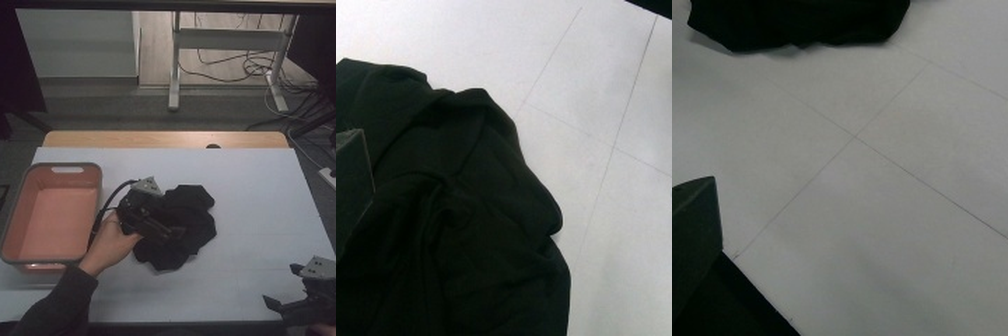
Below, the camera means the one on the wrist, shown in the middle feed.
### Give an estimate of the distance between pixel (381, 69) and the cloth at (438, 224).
It's about 119 mm.

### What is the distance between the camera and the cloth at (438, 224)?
About 156 mm.

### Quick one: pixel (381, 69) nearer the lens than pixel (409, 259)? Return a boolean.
false

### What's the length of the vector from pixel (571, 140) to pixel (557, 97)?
I get 51 mm.

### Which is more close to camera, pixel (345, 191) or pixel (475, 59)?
Pixel (345, 191) is closer to the camera.

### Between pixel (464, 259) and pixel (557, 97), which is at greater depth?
Pixel (557, 97) is the more distant one.

